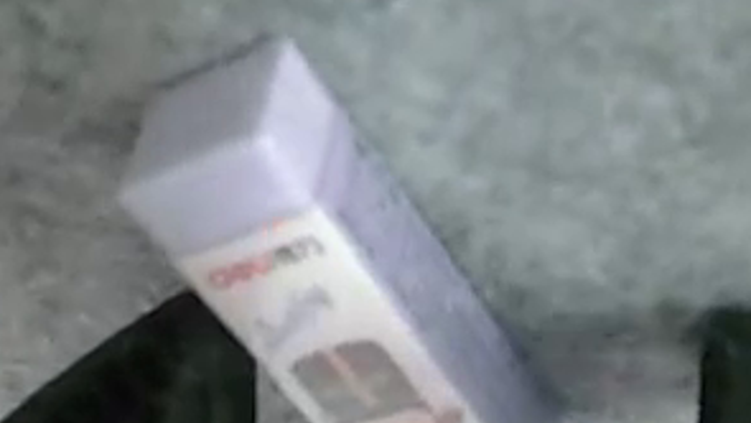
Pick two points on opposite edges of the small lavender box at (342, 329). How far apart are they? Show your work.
True size ≈ 2.3 cm
Edges: (275, 383), (445, 249)
Size in the image = √((445 - 275)² + (383 - 249)²) = 216 px
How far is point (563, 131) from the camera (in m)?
0.106
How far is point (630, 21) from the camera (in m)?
0.098
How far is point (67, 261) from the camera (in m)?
0.130
